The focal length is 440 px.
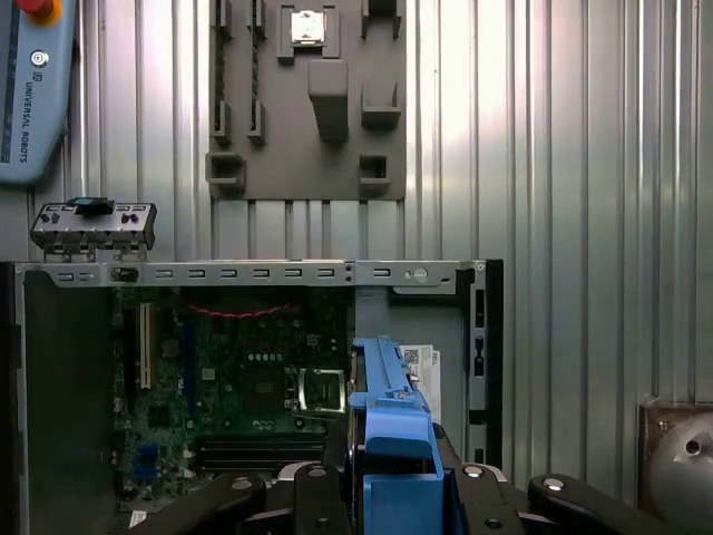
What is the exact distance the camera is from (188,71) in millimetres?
466

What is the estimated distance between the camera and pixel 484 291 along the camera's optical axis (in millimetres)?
304

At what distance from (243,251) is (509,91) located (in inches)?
13.07

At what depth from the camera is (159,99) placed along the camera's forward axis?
0.467m

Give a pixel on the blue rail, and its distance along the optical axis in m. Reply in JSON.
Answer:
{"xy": [391, 429], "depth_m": 0.123}

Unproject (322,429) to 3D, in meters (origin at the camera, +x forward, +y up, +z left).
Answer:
(0.459, -0.163, 0.036)

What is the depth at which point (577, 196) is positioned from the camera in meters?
0.472

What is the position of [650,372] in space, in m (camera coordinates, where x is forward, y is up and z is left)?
(0.476, -0.108, -0.320)

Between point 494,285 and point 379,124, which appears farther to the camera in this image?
point 379,124

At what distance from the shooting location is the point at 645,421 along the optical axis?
470 mm

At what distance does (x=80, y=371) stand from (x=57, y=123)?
0.248 metres

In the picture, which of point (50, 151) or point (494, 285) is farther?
point (50, 151)

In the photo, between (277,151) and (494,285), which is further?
(277,151)

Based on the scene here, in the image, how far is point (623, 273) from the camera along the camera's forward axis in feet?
1.555

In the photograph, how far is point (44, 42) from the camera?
1.410 ft

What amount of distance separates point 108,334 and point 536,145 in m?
0.490

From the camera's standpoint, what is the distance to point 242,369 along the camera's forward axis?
0.456 m

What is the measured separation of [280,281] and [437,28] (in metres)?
0.346
